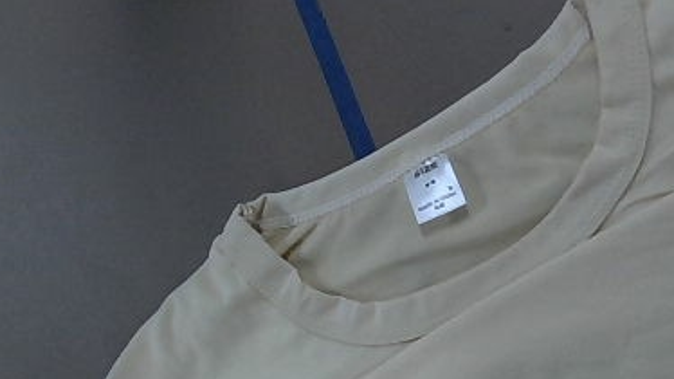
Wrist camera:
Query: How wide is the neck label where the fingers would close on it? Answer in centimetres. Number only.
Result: 2.0
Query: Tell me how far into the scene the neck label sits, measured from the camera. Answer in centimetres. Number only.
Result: 33.1
